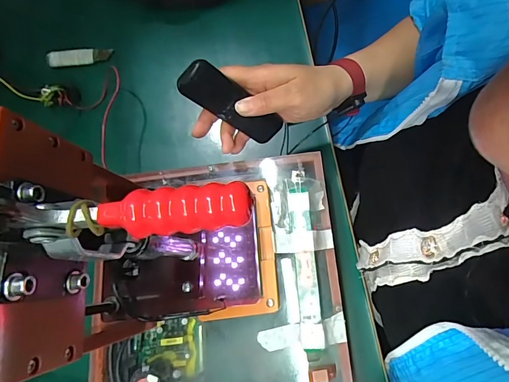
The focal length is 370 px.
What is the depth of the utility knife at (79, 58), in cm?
52.6
